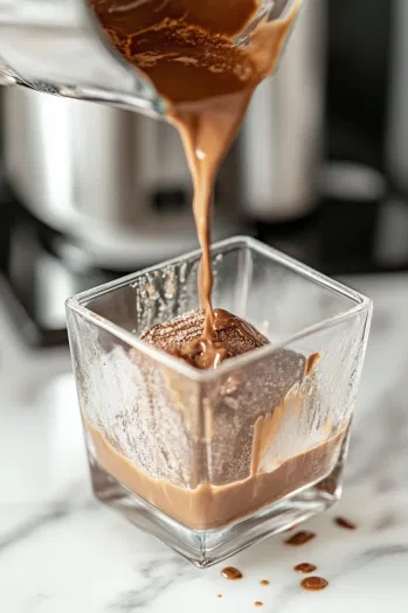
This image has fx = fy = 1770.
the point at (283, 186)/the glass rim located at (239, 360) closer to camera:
glass rim located at (239, 360)
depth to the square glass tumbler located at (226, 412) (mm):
573
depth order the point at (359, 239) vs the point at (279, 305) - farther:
point at (359, 239)
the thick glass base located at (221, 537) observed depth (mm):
603
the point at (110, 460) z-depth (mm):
621
